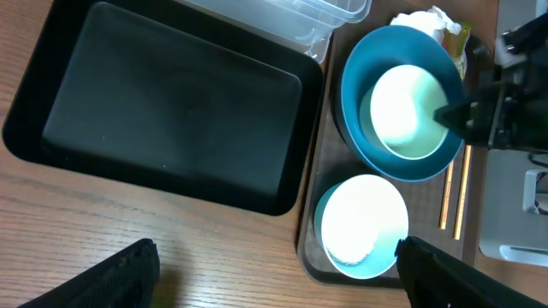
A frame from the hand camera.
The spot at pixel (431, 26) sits 38.8 cm from the camera.
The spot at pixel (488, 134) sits 27.9 cm from the camera.
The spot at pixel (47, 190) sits 26.5 cm from the camera.
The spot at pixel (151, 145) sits 29.7 cm from the camera.
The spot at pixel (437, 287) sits 6.9 cm from the camera.
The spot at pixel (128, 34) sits 29.6 cm from the camera.
